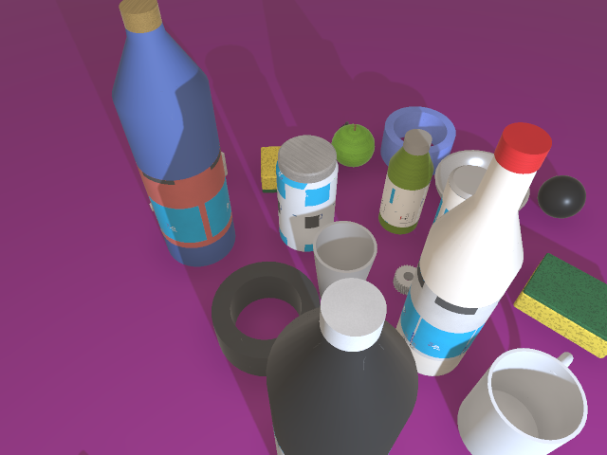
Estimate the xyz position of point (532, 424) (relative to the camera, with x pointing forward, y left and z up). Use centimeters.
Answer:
(48.4, -22.9, -19.7)

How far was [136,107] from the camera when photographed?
41.8cm

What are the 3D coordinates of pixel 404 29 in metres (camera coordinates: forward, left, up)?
(0.943, -0.197, 0.385)

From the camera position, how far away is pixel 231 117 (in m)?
0.780

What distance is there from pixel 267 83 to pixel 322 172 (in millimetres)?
385

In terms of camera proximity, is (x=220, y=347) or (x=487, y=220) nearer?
(x=487, y=220)

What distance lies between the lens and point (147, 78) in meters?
0.406

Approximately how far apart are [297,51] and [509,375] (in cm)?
66.7

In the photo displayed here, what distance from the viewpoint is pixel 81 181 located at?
0.691 m

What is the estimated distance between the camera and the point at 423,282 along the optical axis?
0.418m

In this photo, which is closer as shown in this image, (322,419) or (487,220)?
(322,419)

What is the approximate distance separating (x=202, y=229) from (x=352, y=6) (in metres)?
0.677

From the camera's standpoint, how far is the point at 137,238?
0.629m

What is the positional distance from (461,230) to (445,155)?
1.133 ft

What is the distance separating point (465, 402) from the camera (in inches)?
18.78

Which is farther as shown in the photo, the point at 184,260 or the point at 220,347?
the point at 184,260

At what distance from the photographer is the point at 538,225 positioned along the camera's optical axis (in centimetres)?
64.6
